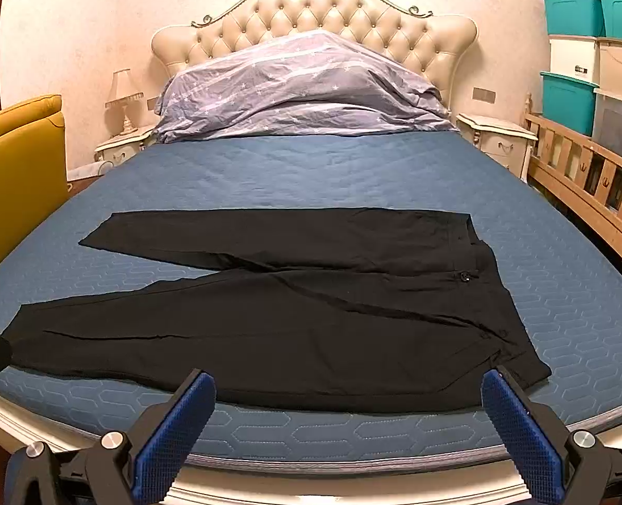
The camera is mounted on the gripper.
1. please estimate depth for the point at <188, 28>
1618 mm.
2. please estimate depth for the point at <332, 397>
305 mm.
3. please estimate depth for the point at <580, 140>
1223 mm.
